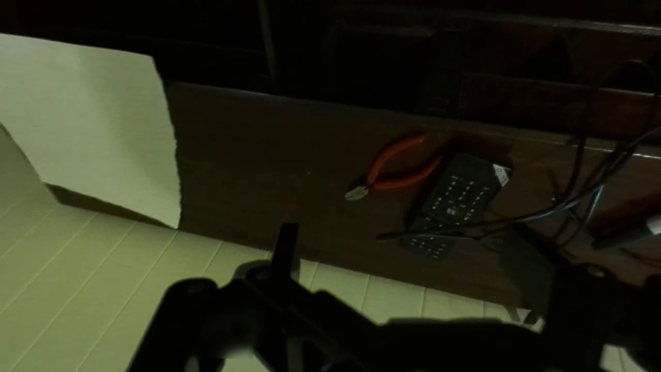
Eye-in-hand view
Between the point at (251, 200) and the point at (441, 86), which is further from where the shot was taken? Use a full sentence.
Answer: Measured from the camera, the farther of the point at (441, 86) and the point at (251, 200) is the point at (251, 200).
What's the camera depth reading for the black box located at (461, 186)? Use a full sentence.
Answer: The range from the camera to the black box located at (461, 186) is 369 millimeters.
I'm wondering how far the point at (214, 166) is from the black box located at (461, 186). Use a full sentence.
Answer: The distance from the black box located at (461, 186) to the point at (214, 166) is 302 millimeters.
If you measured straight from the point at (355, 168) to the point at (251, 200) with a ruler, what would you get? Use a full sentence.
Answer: The estimated distance from the point at (251, 200) to the point at (355, 168) is 170 millimeters.
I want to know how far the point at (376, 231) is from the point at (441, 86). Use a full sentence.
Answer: The vector from the point at (376, 231) to the point at (441, 86) has a length of 194 millimeters.
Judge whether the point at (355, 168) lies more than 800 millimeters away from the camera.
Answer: no
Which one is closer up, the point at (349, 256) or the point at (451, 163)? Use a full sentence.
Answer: The nearer to the camera, of the point at (349, 256) and the point at (451, 163), is the point at (451, 163).
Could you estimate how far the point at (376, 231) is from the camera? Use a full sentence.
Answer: In this image, the depth of the point at (376, 231) is roughly 488 millimeters.
